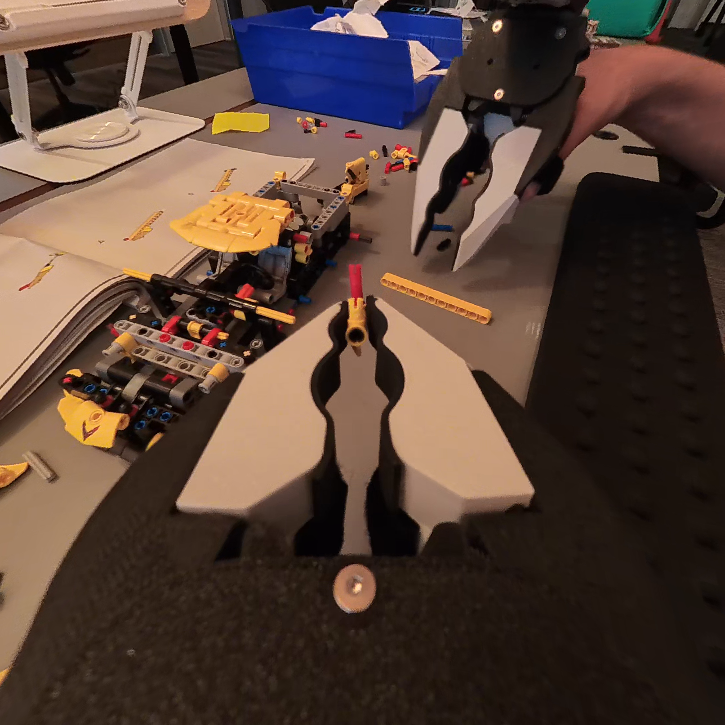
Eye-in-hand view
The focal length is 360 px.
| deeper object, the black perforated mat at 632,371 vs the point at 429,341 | black perforated mat at 632,371 |
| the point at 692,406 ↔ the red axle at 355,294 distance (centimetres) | 19.0 |
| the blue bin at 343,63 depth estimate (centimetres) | 45.5 |
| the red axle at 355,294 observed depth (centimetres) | 13.8 |
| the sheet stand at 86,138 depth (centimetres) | 43.8 |
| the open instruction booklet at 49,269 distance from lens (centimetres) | 25.2 |
